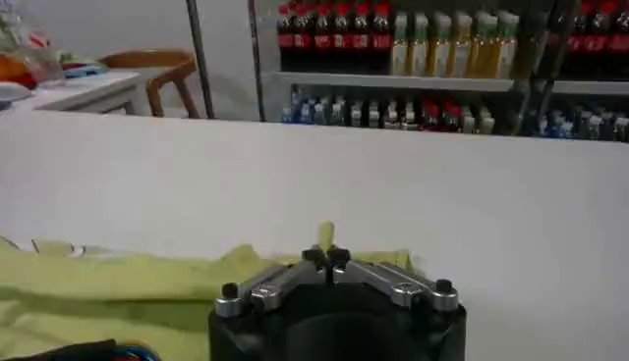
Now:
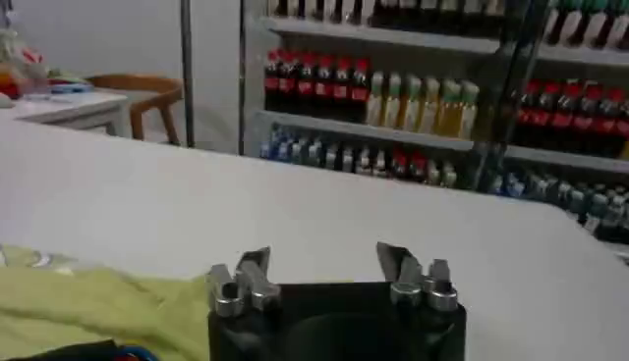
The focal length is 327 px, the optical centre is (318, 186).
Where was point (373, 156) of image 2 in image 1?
[402, 108]
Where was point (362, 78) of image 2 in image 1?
[383, 24]
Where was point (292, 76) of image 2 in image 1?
[307, 30]
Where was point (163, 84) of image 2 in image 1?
[175, 57]
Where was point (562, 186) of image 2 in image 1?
[619, 120]
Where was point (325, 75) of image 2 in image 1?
[343, 24]
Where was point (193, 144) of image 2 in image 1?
[213, 116]
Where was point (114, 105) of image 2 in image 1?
[129, 84]
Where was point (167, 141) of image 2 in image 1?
[187, 116]
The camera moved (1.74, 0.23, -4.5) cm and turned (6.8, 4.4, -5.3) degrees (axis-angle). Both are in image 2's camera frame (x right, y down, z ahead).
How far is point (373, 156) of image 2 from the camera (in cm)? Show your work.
In image 1: (402, 108)
Lens distortion: small
Corrected for the turn = (402, 108) rotated by (-6.8, -4.4, 5.3) degrees = (379, 156)
Parallax in x = 379 − 373 = 6 px, too small to triangulate
Estimated depth ≈ 146.6 cm
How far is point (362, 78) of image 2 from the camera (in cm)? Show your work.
In image 1: (383, 24)
Lens distortion: small
Corrected for the turn = (383, 24) rotated by (-6.8, -4.4, 5.3) degrees = (367, 77)
Parallax in x = 367 − 362 = 5 px, too small to triangulate
Estimated depth ≈ 126.7 cm
